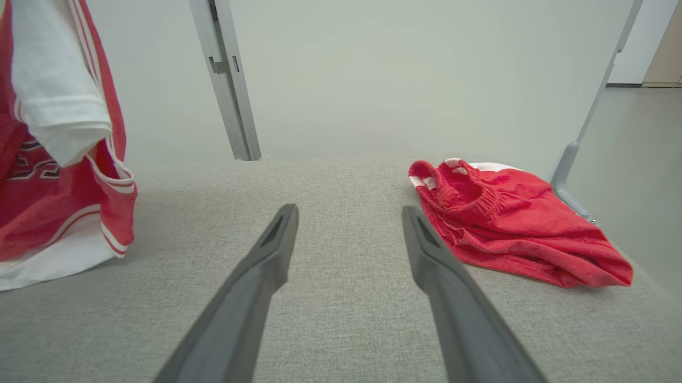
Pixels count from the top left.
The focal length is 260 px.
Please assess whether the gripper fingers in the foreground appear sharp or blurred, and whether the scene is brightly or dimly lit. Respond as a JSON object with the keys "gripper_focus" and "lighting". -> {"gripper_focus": "blurred", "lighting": "bright"}
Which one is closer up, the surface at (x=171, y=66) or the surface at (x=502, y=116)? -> The surface at (x=171, y=66).
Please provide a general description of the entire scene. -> Two dark gripper fingers extend over a grey, textured surface bordered by pale panels. A crumpled red item of fabric with some white lies on the right, while red and white fabric with striped trim is partly visible at the left edge. A section of smooth floor can be seen beyond the surface on the far right.
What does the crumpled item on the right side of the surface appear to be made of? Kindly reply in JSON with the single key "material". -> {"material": "fabric"}
